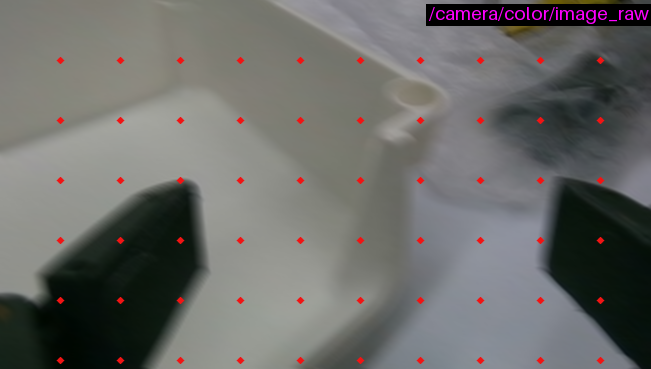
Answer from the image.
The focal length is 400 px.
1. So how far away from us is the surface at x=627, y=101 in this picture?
Estimated at 0.196 meters.
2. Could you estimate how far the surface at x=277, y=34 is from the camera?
Maybe 0.180 meters.
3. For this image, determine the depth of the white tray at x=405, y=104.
About 0.130 meters.
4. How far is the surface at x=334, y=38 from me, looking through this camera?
Close to 0.154 meters.
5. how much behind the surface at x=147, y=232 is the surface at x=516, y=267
Something like 0.108 meters.
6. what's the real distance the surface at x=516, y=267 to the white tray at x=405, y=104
Roughly 0.100 meters.
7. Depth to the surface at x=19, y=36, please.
Depth: 0.194 meters.
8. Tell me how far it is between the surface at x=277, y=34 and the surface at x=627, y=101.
0.176 meters
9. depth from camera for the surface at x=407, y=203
0.126 meters.
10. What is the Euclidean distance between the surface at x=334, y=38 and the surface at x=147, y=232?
~0.110 meters
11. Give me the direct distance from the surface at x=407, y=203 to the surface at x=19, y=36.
Around 0.202 meters.
